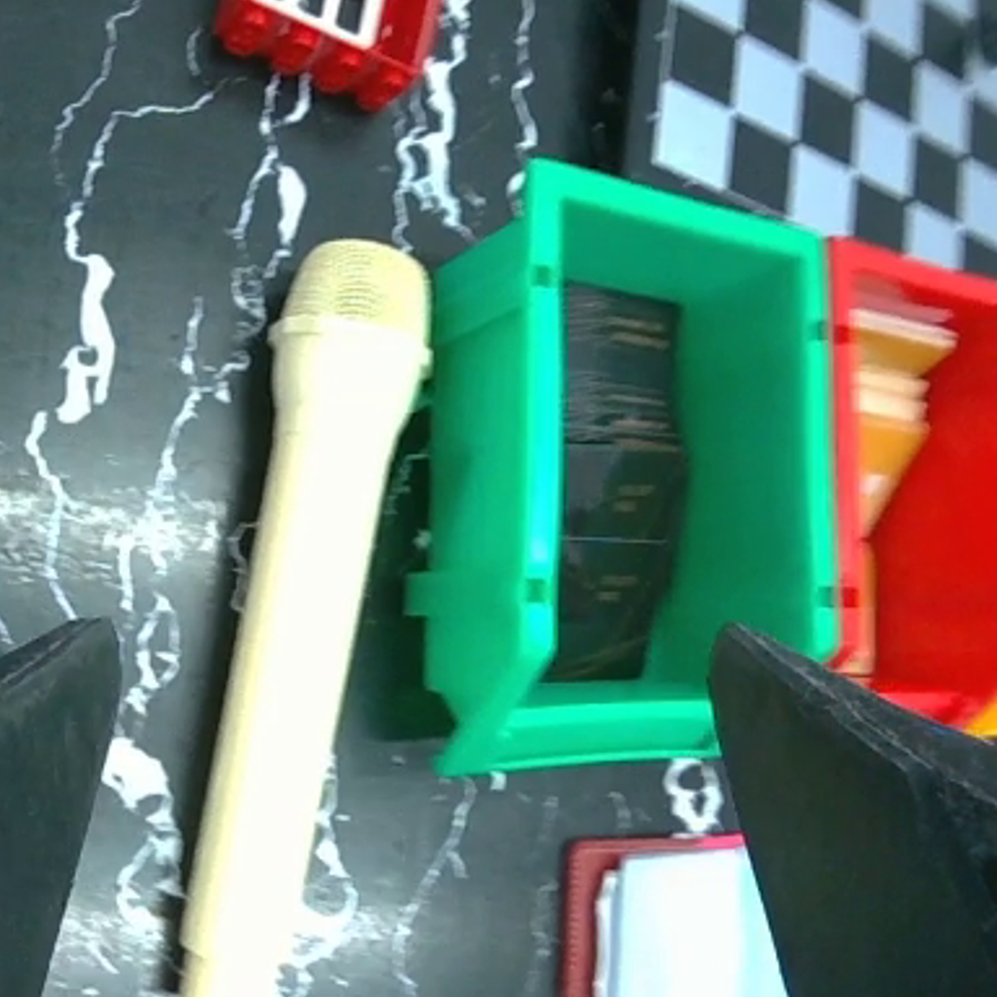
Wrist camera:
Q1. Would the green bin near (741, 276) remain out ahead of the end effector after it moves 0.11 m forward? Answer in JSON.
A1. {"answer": true}

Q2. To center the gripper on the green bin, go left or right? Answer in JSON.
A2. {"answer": "right"}

